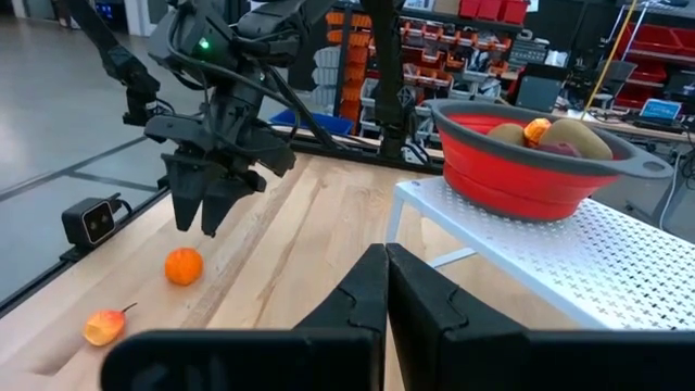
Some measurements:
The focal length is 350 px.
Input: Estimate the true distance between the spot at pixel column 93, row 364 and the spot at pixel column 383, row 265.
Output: 34 centimetres
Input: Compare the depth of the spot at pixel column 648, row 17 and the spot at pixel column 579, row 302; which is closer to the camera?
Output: the spot at pixel column 579, row 302
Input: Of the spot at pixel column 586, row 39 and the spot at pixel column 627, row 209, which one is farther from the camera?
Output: the spot at pixel column 586, row 39
